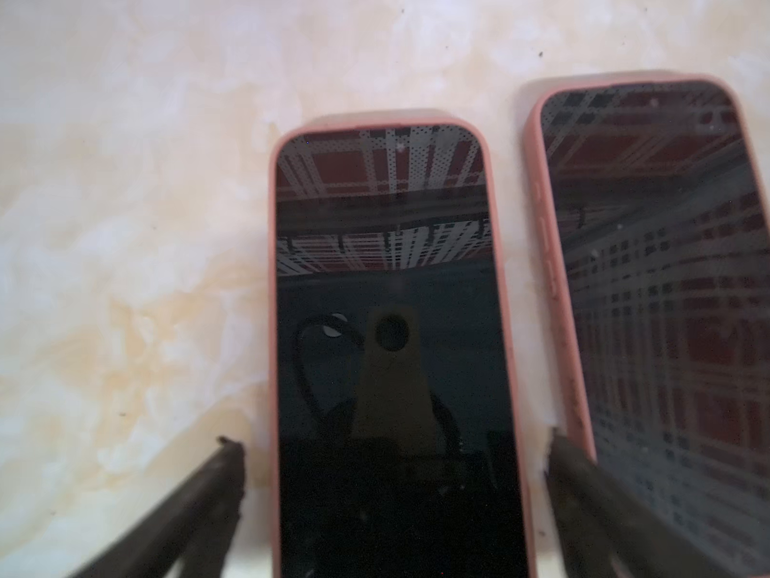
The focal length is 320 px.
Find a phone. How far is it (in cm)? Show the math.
Location: (400, 492)
Opposite edges: (272, 347), (508, 344)
Span in pixels = sqrt((508 - 272)^2 + (347 - 344)^2) = 236 px
Actual span: about 7.3 cm
Depth = focal length * actual span / span in pixels = 320 * 7.3 / 236 = 9.9 cm
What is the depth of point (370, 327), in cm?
10.1
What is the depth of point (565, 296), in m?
0.10
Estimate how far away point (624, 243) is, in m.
0.10
